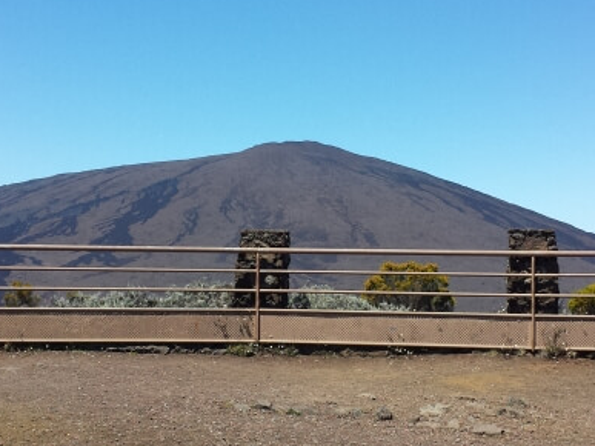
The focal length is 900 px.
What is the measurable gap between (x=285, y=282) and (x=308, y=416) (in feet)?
24.1

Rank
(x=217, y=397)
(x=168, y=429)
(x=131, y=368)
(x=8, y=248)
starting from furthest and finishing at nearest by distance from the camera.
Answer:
(x=8, y=248) → (x=131, y=368) → (x=217, y=397) → (x=168, y=429)

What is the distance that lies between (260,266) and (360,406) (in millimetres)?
5087

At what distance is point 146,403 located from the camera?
27.1 ft

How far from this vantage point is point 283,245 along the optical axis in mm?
14604

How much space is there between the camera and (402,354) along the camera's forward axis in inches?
478

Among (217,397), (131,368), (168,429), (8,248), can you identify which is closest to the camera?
(168,429)

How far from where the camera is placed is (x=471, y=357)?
11742 millimetres

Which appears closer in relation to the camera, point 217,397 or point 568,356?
point 217,397

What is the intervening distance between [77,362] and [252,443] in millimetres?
4918

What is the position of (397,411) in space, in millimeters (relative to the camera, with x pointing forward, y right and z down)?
(8515, 942, 1780)

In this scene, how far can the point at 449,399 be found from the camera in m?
9.12

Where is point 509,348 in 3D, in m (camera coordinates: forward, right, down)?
(11.97, 2.81, 1.66)

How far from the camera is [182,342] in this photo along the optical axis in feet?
40.1

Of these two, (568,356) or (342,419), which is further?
(568,356)

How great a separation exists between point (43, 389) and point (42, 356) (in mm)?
2667

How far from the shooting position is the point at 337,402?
891cm

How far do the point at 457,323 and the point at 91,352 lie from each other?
4.93m

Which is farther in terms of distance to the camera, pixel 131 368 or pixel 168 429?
pixel 131 368

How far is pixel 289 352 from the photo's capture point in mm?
12177

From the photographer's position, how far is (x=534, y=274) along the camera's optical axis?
39.6 ft

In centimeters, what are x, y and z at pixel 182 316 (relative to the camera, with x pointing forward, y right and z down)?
(1252, -160, 130)

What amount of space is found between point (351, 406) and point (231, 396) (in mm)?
1213
